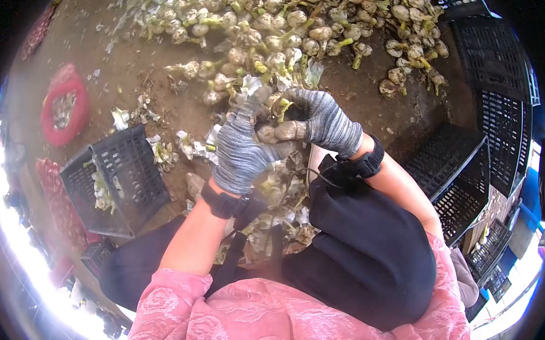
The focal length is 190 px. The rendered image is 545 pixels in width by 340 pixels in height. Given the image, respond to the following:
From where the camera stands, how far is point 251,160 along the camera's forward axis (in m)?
0.235

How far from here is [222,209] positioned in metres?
0.245

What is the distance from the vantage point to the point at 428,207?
0.213m

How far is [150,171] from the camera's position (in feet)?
1.660

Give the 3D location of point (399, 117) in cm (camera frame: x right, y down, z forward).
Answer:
(39.0, -16.6, 45.8)

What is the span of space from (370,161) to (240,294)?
0.272m

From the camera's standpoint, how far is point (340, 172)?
0.270m

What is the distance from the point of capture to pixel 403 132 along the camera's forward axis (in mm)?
474

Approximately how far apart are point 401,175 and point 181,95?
0.551m

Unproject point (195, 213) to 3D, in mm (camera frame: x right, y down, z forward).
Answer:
(-113, 63, 253)

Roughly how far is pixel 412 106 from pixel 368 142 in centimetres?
40.9

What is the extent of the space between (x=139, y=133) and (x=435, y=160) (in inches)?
35.51

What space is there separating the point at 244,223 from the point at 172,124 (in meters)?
0.379

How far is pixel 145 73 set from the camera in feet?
1.376

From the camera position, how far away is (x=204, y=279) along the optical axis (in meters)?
0.254

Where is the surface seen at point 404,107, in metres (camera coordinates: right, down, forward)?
(0.402, -0.197, 0.443)

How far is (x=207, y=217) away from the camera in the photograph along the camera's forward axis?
24.7 centimetres
